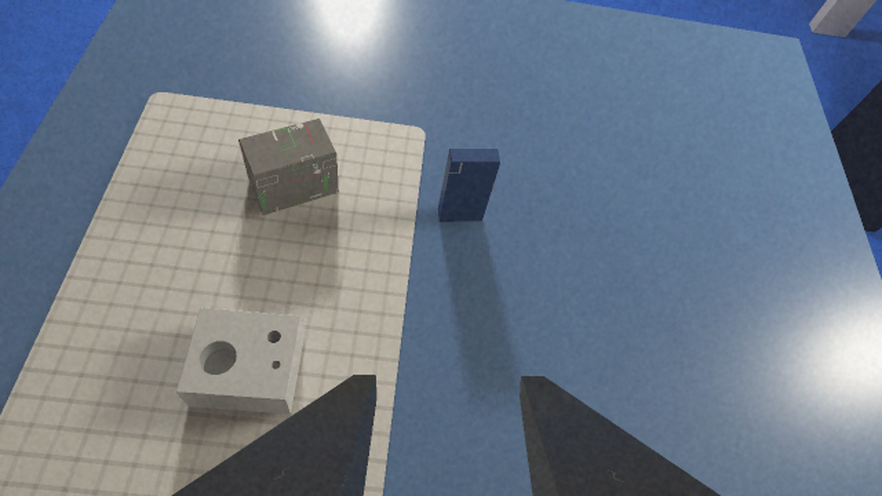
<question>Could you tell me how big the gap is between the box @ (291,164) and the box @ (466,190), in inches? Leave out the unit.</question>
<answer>3.5</answer>
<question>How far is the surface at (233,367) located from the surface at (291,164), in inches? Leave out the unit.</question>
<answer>6.3</answer>
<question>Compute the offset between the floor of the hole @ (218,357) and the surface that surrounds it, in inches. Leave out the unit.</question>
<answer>0.6</answer>
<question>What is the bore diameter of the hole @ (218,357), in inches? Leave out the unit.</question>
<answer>1.0</answer>
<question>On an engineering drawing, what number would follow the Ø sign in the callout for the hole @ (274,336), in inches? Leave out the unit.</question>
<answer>0.4</answer>
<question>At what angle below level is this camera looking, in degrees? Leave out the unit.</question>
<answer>58</answer>
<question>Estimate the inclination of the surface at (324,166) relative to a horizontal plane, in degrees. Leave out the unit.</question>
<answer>90</answer>
